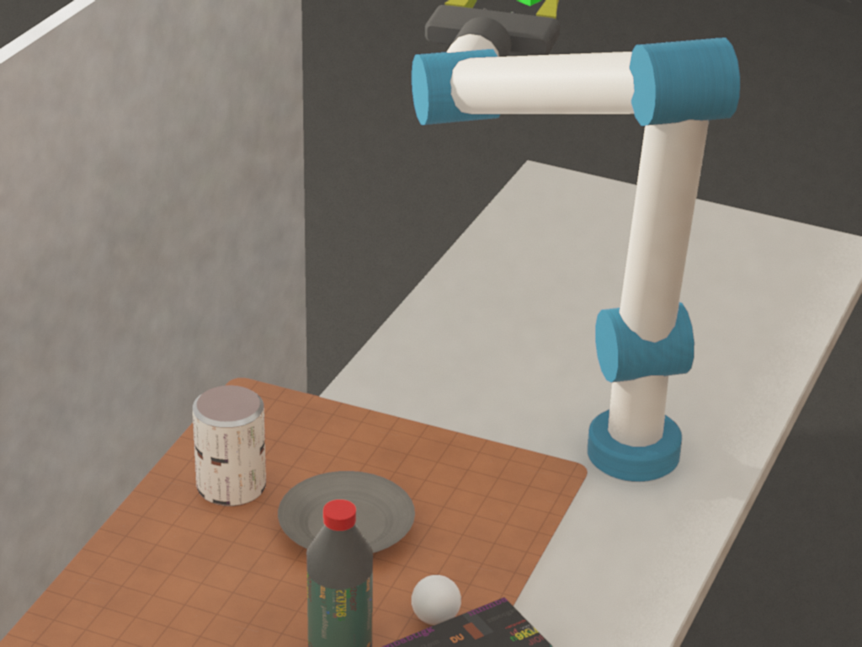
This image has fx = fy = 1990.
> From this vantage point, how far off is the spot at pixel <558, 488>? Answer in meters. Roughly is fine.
2.1 metres.
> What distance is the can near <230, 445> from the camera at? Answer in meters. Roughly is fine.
2.1 metres.
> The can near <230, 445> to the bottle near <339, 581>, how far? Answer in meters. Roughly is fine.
0.3 metres.
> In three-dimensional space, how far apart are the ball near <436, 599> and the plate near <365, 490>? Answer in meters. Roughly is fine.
0.2 metres.
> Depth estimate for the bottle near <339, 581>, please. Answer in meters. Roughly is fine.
1.8 metres.
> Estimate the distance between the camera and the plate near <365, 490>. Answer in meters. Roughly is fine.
2.1 metres.
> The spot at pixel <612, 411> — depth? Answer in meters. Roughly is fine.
2.2 metres.
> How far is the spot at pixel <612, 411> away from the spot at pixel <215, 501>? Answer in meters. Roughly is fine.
0.4 metres.
